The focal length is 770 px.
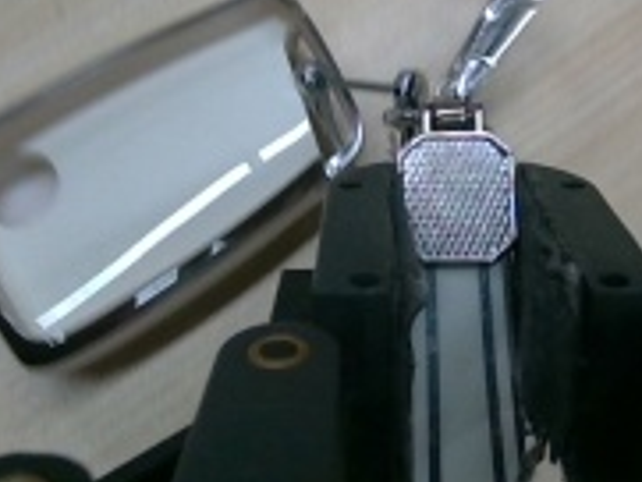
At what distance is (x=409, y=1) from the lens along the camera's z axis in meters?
0.145

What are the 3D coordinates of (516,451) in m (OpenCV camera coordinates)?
(0.020, 0.021, 0.079)

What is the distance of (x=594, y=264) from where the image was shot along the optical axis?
2.93 inches

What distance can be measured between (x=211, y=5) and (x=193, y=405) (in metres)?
0.072

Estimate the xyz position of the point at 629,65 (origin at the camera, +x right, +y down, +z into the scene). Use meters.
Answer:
(0.061, -0.034, 0.144)

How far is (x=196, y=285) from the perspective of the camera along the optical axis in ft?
0.405

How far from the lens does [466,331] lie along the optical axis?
0.292 ft

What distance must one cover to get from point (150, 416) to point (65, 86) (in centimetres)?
5.5

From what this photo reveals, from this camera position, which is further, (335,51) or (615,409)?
(335,51)

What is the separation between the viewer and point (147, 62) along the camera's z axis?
129mm

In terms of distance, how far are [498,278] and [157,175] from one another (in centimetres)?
5.8

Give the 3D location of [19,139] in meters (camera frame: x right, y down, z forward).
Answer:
(-0.047, -0.016, 0.125)

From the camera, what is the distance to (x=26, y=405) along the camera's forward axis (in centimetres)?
12.9

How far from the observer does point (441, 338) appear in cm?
8.9

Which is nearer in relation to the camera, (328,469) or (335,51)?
(328,469)

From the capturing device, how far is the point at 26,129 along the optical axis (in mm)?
126

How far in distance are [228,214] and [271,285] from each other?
0.65 inches

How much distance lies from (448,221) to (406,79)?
1.85 inches

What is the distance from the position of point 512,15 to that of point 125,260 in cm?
8.3

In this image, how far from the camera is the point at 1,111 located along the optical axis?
0.138 m
